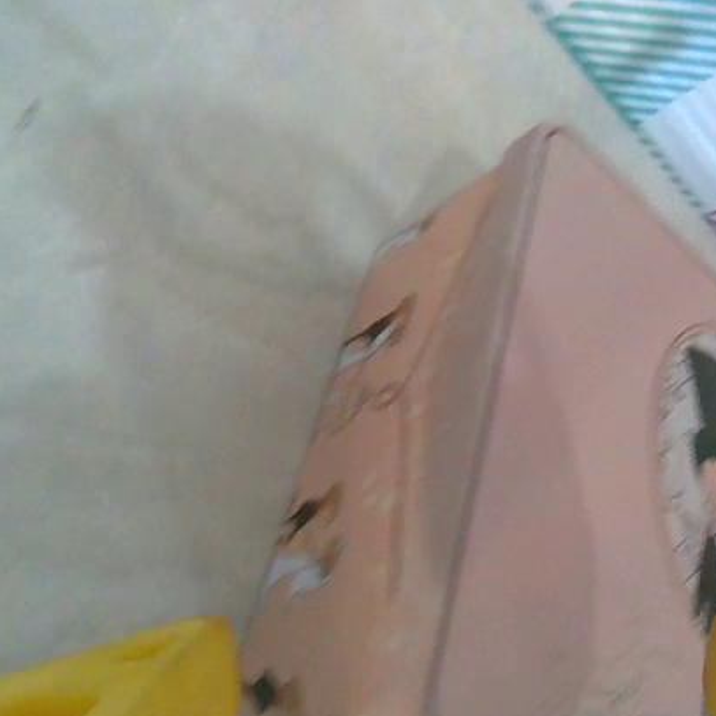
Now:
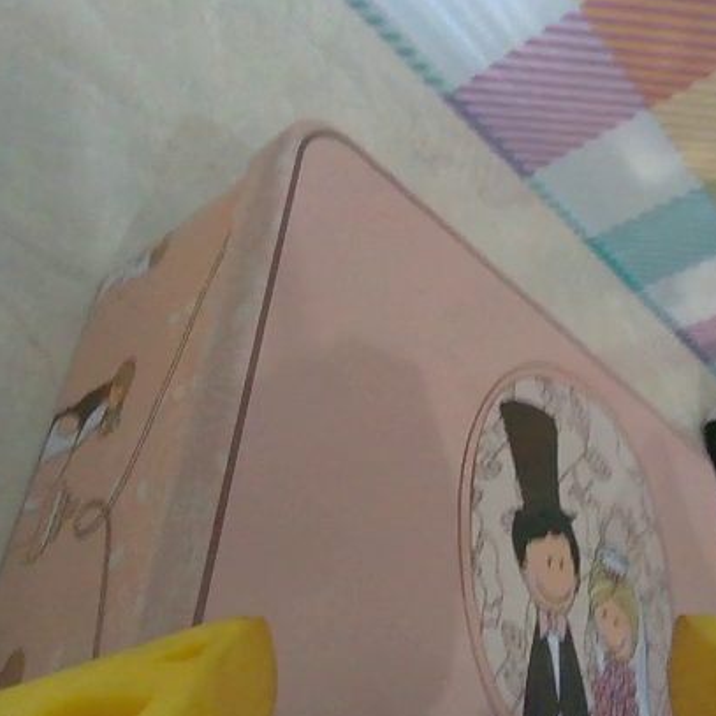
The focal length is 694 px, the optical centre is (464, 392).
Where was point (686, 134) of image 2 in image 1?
out of view
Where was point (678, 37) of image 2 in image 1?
out of view
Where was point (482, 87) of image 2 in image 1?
out of view
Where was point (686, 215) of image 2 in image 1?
out of view
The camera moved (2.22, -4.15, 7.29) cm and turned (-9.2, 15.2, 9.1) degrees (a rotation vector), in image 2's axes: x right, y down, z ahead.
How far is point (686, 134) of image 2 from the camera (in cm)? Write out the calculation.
Match in image 1: out of view, so can't triangulate
Depth by eye ≈ 44.9 cm
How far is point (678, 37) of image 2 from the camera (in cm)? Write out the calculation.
Match in image 1: out of view, so can't triangulate
Depth by eye ≈ 38.6 cm
